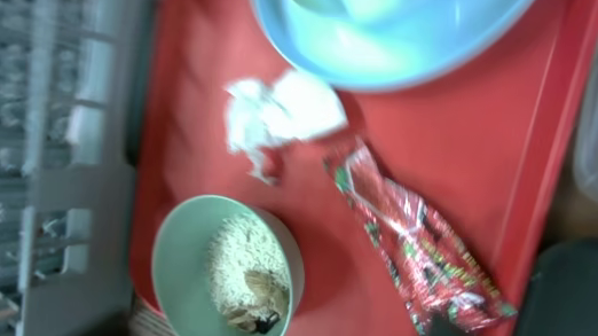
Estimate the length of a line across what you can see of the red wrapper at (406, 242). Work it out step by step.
Real size ≈ 13.7 cm
Opposite edges: (337, 152), (473, 329)
Apparent size = sqrt((473 - 337)^2 + (329 - 152)^2) = 223 px
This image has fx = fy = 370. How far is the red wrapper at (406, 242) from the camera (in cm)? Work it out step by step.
Distance from the camera = focal length * real size / apparent size = 370 * 13.7 / 223 = 22.7 cm
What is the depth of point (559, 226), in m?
0.201
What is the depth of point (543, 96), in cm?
20.3
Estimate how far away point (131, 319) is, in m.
0.377
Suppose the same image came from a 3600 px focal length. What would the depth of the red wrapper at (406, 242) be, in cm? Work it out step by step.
Distance from the camera = focal length * real size / apparent size = 3600 * 13.7 / 223 = 221.2 cm
